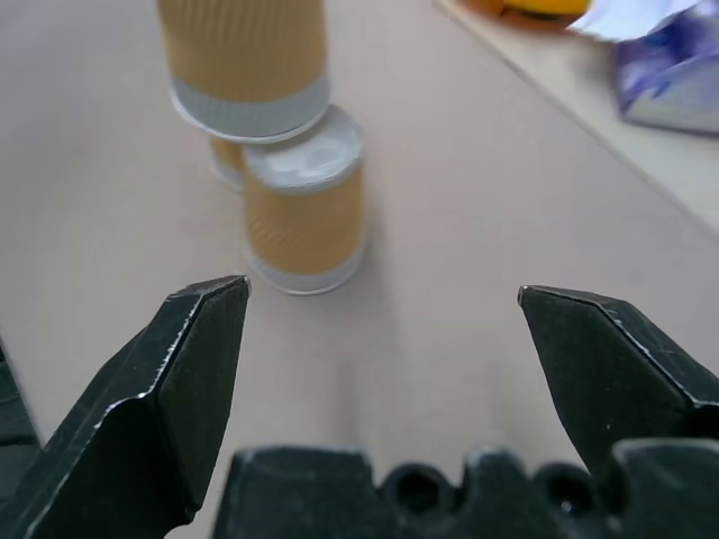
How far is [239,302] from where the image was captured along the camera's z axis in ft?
0.318

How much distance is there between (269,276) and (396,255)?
2.96 inches

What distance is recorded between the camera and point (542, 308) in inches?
3.71

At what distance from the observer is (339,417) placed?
0.704 ft

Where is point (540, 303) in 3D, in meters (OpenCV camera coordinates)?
(0.040, 0.008, 0.095)

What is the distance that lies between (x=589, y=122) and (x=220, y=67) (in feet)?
0.954

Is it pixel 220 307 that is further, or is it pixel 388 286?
pixel 388 286

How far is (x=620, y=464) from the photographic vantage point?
5.3cm

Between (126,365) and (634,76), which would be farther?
(634,76)

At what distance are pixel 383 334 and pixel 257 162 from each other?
0.363 ft

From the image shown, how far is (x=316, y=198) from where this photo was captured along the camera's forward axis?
18.5 cm

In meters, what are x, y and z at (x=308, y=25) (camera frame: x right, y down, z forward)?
(-0.016, -0.088, 0.158)

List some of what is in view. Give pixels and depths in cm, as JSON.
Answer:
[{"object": "top cup", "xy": [244, 56], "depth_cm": 15.4}]

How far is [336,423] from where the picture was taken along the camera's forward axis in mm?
213

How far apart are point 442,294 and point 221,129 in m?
0.145

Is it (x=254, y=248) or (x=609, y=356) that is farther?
(x=254, y=248)

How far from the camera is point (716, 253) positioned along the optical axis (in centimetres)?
28.3

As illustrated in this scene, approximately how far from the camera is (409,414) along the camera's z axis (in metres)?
0.216
